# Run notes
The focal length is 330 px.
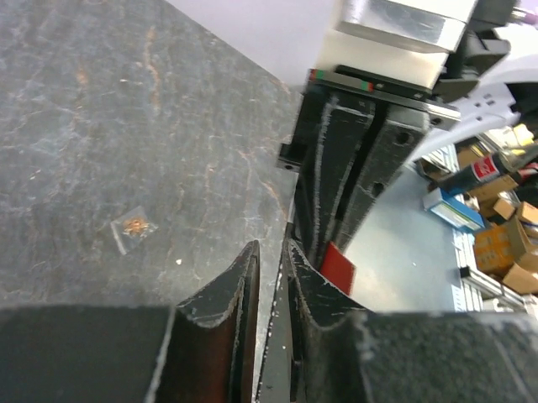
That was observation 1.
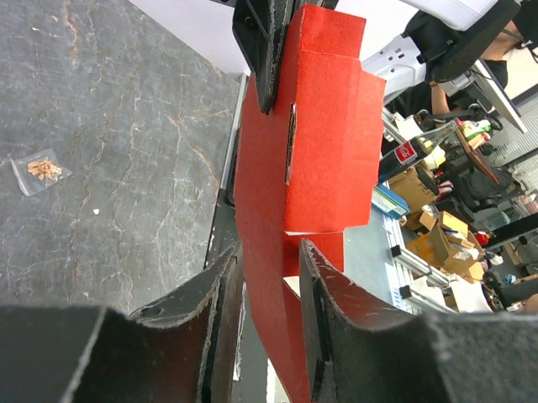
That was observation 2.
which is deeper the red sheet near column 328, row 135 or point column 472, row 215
point column 472, row 215
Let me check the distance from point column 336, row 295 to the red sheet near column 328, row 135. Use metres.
0.086
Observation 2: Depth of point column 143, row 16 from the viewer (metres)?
0.636
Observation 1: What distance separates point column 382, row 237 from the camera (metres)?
0.690
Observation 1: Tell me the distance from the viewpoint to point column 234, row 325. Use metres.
0.066
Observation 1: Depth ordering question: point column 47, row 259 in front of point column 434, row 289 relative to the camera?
Yes
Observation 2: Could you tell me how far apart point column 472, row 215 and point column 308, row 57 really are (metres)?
4.079
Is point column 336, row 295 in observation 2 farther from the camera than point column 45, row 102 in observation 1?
No
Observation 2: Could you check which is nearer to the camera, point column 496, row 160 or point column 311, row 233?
point column 311, row 233
